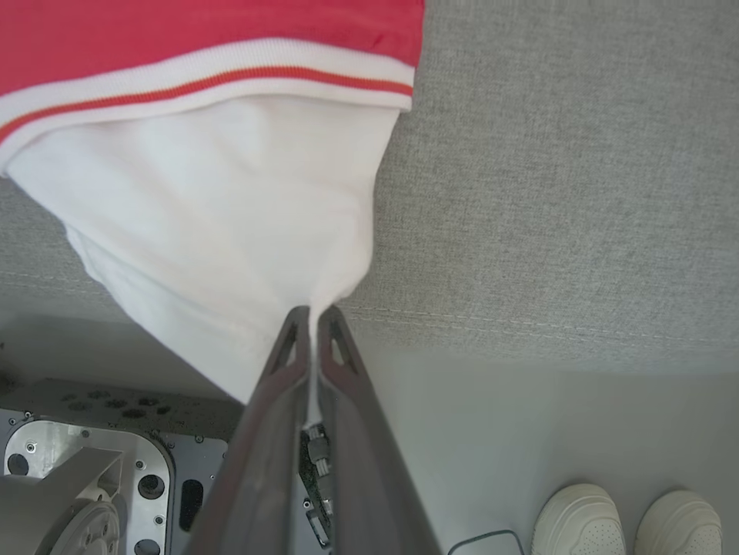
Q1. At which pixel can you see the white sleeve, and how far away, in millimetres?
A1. column 219, row 231, 132mm

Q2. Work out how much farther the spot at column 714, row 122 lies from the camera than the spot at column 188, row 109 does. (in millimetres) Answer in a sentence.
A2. The spot at column 714, row 122 sits deeper in the scene than the spot at column 188, row 109, by 38mm.

